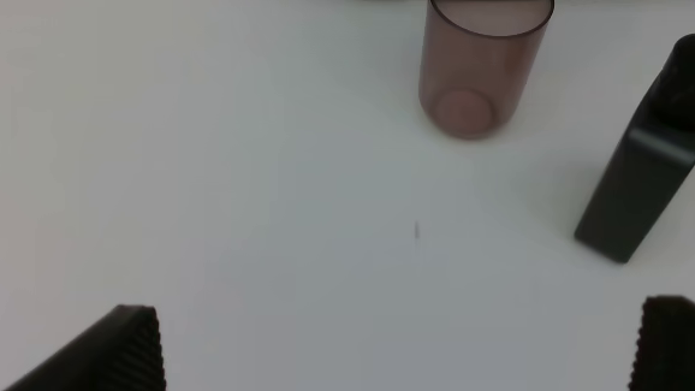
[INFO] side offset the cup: Right 0.054 m
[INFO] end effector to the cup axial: 0.269 m
